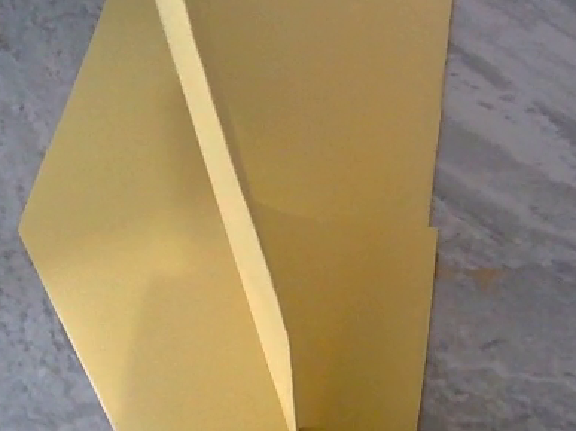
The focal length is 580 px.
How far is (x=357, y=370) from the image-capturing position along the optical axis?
0.099 metres

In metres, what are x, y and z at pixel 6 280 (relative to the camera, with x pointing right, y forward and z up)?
(-0.065, 0.133, -0.015)

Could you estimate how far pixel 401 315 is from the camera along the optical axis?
10.1 cm

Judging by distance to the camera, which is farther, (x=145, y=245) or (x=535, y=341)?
(x=145, y=245)

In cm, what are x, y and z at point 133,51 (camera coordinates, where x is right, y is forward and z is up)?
(-3.9, 14.9, 4.2)

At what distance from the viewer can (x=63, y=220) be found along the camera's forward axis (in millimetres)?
134

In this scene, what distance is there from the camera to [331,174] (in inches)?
4.59

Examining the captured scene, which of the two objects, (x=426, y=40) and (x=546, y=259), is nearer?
(x=546, y=259)

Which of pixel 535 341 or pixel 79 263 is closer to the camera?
pixel 535 341

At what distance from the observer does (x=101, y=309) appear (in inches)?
4.75

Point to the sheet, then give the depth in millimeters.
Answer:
[304, 110], 124 millimeters

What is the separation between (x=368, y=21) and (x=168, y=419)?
92 millimetres

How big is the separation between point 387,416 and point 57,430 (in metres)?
0.066

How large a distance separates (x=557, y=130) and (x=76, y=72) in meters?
0.118

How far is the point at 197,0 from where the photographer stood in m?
0.147

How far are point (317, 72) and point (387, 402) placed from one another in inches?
2.77

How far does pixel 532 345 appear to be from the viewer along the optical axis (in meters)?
0.093

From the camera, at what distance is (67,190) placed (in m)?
0.137
